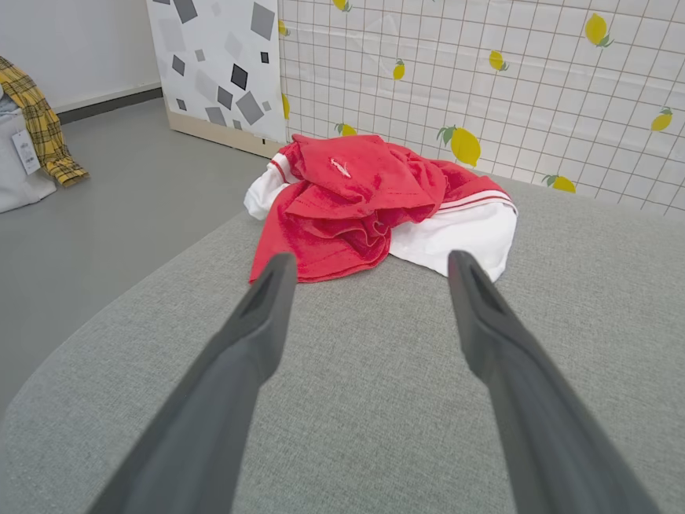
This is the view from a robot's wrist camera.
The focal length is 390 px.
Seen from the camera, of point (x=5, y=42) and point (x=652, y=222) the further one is point (x=5, y=42).
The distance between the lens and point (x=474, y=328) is 8 centimeters.
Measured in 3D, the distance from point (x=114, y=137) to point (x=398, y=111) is 114 centimeters.
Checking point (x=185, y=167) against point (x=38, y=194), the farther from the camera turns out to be point (x=185, y=167).
